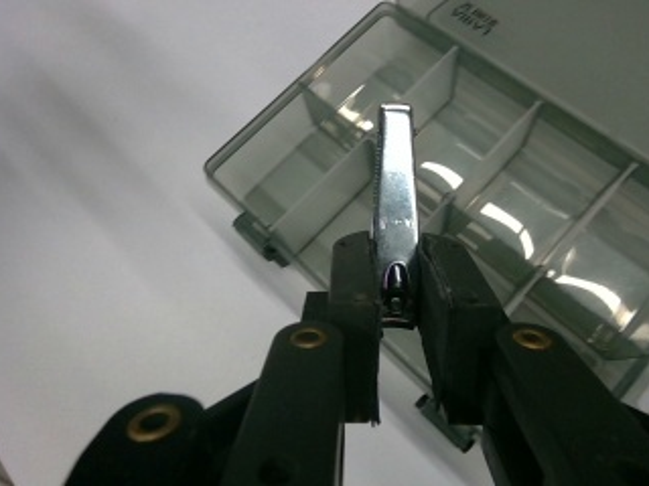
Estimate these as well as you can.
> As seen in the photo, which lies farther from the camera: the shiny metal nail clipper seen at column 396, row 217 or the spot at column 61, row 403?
The spot at column 61, row 403
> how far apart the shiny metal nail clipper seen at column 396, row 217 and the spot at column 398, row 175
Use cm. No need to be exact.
Around 1 centimeter
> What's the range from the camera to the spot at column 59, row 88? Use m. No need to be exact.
Around 0.30 meters
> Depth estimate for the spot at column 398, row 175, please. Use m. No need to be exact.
Around 0.09 meters
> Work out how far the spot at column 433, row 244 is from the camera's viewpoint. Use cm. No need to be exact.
Around 9 centimeters
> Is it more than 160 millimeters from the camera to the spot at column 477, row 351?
No
